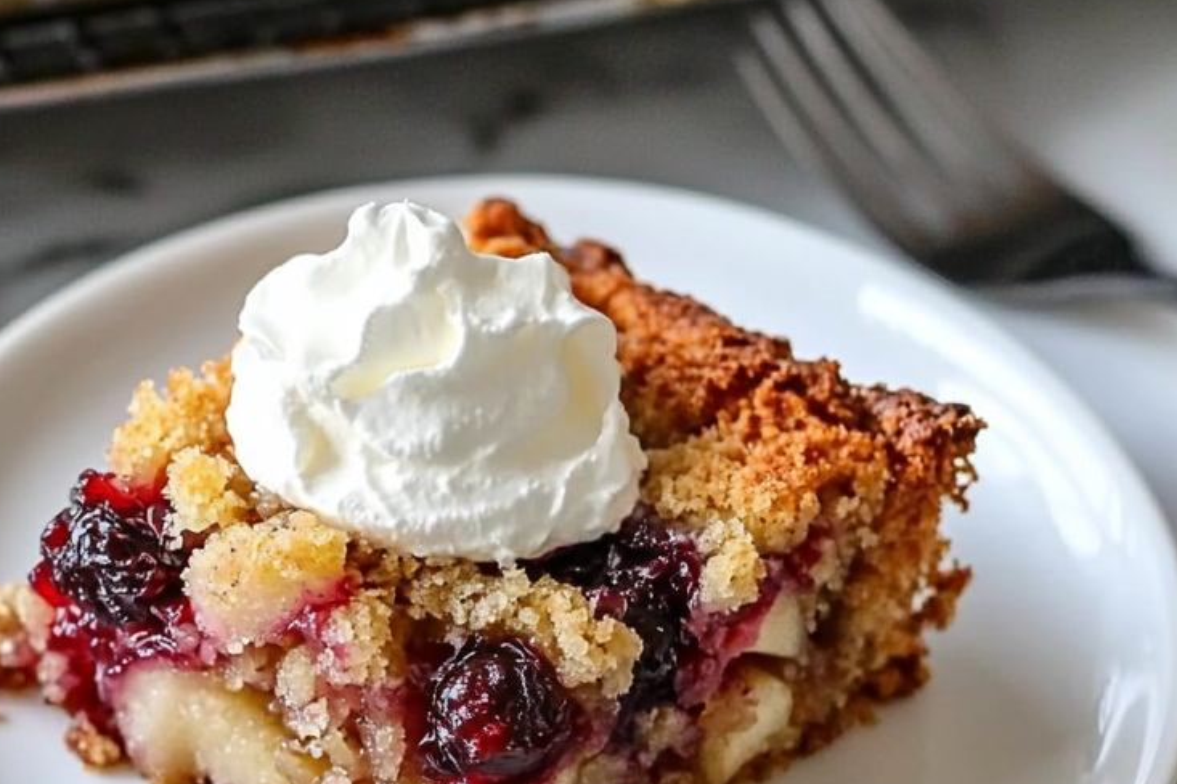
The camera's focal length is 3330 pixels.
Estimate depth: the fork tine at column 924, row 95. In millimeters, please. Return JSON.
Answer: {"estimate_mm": 451}
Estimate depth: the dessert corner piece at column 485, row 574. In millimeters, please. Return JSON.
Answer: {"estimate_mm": 341}
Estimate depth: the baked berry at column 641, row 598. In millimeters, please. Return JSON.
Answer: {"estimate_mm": 340}
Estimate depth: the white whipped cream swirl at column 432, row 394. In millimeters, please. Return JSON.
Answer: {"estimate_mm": 339}
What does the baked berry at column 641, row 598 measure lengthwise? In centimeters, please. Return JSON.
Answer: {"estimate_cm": 1.8}
